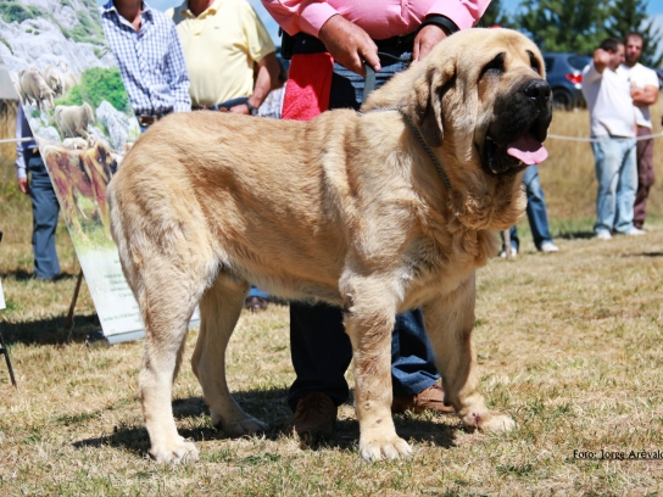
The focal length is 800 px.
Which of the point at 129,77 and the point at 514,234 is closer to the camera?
the point at 129,77

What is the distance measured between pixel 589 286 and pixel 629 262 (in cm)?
180

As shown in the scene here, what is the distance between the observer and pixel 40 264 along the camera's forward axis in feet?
30.4

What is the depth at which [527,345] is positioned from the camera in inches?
215

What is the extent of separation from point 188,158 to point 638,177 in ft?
36.1

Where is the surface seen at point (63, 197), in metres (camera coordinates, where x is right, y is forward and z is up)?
(-1.89, 5.66, 0.36)

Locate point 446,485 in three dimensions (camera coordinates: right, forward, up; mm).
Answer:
(421, 2921, -866)

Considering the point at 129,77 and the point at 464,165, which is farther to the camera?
the point at 129,77

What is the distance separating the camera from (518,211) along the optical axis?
11.0 feet

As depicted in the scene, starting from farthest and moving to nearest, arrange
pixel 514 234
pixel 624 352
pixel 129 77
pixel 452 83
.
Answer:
pixel 514 234, pixel 129 77, pixel 624 352, pixel 452 83

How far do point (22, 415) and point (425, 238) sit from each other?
98.0 inches

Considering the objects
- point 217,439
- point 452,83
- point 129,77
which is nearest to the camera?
point 452,83

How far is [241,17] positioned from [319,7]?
148 inches

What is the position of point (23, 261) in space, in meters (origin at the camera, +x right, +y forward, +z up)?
(-4.06, 10.53, -0.17)

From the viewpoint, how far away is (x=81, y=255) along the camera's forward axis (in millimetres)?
5736

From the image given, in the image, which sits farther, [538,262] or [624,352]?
[538,262]

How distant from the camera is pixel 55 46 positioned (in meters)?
5.73

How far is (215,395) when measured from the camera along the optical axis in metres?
4.00

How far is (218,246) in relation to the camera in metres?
3.74

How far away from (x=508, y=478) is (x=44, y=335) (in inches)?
186

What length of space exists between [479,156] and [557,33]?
57.3 metres

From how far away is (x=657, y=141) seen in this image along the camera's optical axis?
60.4 ft

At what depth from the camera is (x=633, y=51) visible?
12281mm
